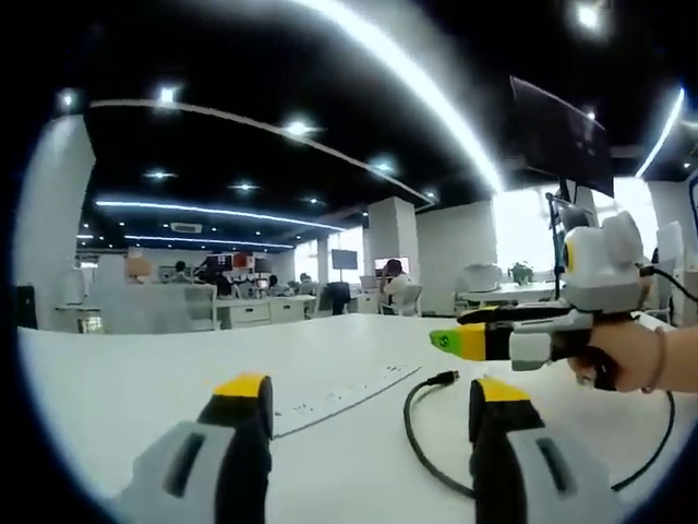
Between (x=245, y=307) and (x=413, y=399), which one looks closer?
(x=413, y=399)

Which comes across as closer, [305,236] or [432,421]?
[432,421]

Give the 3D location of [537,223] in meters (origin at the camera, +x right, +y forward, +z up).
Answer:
(3.504, 3.685, 0.961)

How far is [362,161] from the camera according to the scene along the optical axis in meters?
3.516

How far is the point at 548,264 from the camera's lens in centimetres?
354.5

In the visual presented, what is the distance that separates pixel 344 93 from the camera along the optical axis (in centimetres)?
202.7

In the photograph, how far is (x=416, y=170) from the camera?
382.8 cm

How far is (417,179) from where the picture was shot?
13.617 feet

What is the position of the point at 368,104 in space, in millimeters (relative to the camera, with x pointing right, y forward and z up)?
(28, 2227, 1974)

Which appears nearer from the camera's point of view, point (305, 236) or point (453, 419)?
point (453, 419)

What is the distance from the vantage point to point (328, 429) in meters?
0.191

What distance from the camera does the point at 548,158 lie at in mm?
517

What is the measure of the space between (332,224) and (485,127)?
4.654 m

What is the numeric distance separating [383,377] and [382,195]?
4.917m

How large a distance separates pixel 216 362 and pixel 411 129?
10.850 ft

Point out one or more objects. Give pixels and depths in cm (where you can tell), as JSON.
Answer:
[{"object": "white desk", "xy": [119, 382]}, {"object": "flat white power strip", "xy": [338, 391], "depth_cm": 28.0}, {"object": "dark monitor", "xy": [561, 138]}, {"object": "black data cable", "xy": [412, 431]}]

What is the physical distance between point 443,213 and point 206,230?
6.201m

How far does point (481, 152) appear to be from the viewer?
259.8cm
